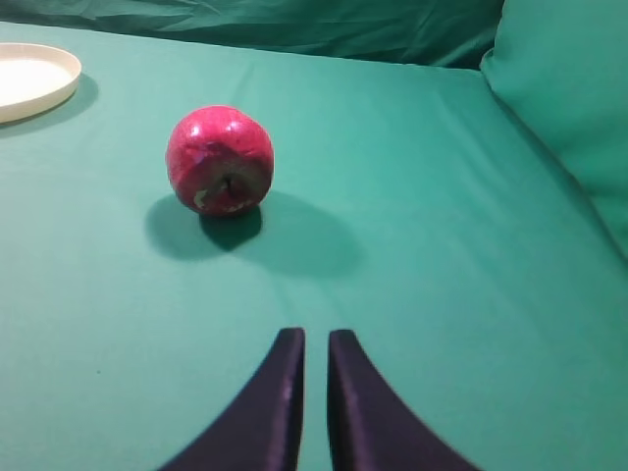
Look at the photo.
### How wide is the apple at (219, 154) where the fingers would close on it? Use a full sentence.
From the image, the width of the apple at (219, 154) is estimated at 75 mm.

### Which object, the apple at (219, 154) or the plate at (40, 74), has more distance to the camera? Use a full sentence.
For the apple at (219, 154) versus the plate at (40, 74), the deeper object is the plate.

